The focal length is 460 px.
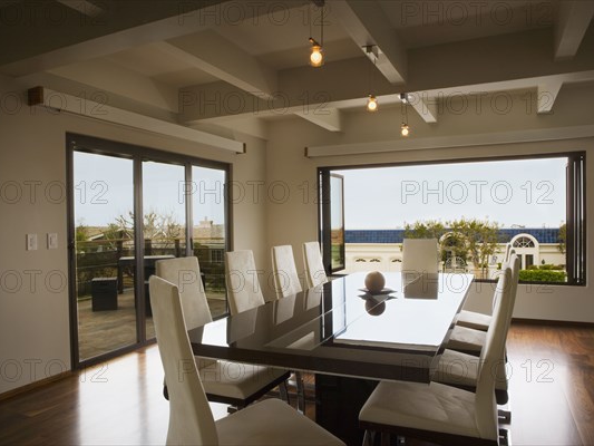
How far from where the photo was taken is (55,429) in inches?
107

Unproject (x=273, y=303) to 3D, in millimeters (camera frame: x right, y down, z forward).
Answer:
(-148, 508, 2910)

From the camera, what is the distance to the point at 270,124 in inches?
263

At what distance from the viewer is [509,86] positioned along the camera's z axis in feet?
12.6

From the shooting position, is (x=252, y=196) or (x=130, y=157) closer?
(x=130, y=157)

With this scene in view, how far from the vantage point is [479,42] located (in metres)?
3.75

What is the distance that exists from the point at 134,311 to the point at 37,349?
3.53ft

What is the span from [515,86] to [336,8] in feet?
6.85

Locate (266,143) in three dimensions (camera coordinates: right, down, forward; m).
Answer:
(-0.44, -1.15, 6.70)

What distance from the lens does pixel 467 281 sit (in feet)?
12.4

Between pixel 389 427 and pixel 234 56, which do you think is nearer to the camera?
pixel 389 427

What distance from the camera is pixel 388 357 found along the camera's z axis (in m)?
1.67

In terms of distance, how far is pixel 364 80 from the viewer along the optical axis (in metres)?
4.10

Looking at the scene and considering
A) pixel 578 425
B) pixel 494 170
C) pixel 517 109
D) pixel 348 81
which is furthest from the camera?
pixel 494 170

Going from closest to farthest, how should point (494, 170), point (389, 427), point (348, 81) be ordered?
point (389, 427) < point (348, 81) < point (494, 170)

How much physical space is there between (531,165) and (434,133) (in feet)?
10.2

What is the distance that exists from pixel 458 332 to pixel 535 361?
140cm

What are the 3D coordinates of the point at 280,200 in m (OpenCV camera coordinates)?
(-0.24, -0.33, 6.65)

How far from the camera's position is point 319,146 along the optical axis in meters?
6.34

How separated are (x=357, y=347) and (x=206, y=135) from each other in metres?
3.91

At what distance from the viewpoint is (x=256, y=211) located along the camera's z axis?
650cm

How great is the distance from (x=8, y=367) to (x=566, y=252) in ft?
18.8

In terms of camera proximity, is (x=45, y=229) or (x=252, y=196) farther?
(x=252, y=196)
